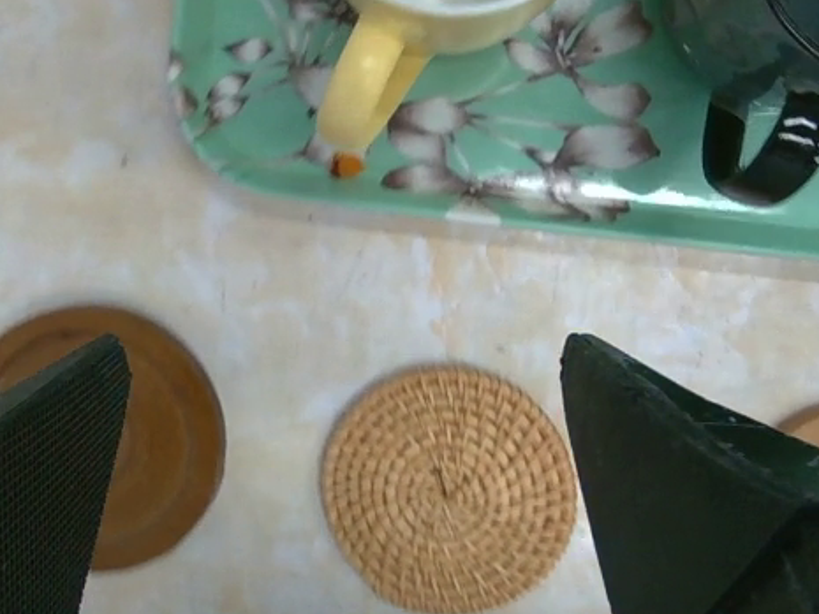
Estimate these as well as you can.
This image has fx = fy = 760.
<question>Relative to the photo, should the woven coaster at (x=448, y=468) be pushed down or up so it arrives at the tray at (x=546, y=143)?</question>
<answer>up</answer>
<question>Is the woven coaster at (x=448, y=468) to the left or right of the gripper in the image?</question>
<answer>right</answer>
<question>From the tray at (x=546, y=143), is the gripper toward the right or left edge of the image?</question>
<answer>left</answer>
